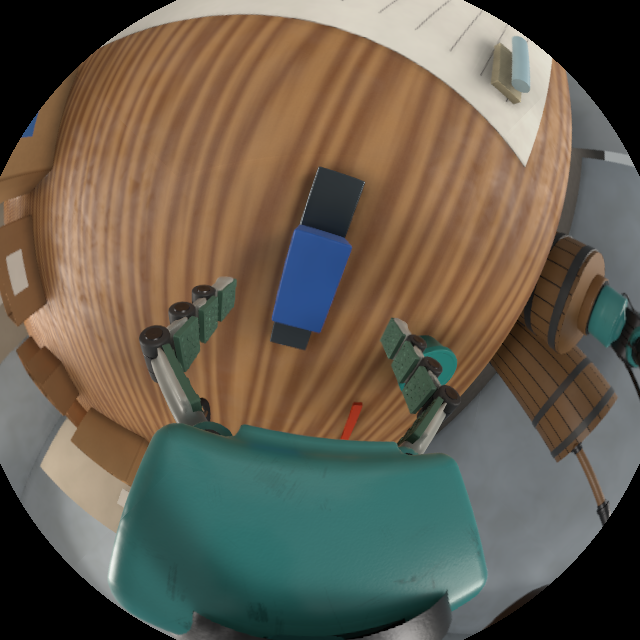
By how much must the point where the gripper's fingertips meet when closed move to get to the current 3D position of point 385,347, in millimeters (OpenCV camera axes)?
(53, 26, 1)

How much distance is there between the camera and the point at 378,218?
8.31 inches

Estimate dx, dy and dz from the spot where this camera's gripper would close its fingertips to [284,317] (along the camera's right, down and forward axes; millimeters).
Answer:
(-29, 4, 49)

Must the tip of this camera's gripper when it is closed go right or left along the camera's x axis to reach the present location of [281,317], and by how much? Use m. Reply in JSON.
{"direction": "left", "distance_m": 0.032}

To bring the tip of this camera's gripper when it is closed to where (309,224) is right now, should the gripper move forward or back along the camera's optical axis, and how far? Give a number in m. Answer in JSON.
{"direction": "forward", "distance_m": 0.051}

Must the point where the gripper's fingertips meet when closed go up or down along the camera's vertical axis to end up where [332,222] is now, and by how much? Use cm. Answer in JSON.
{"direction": "up", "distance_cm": 9.4}

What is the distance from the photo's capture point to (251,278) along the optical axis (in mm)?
246

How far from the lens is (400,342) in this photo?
136 millimetres

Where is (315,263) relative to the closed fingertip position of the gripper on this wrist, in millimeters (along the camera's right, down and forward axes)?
(1, -41, 23)

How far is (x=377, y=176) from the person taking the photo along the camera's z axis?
186 mm

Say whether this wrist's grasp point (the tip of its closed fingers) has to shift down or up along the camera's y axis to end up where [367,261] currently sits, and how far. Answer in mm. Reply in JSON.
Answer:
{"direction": "up", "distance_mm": 63}

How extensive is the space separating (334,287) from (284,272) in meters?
0.04

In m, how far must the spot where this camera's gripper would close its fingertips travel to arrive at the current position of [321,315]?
0.05

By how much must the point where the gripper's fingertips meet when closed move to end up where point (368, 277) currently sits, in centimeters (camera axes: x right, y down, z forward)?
(6.3, -4.5, 9.8)

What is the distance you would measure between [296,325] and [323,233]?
0.299ft

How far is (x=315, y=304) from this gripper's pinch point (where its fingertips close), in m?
0.04

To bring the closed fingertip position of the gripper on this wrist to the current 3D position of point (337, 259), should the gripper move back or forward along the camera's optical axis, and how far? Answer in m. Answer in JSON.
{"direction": "forward", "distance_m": 0.021}

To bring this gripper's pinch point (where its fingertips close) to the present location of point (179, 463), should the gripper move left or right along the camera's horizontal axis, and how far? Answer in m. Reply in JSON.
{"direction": "left", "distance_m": 0.022}

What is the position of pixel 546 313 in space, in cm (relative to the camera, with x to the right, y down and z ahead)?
(64.4, -1.8, 35.1)

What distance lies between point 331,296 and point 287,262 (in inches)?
1.94
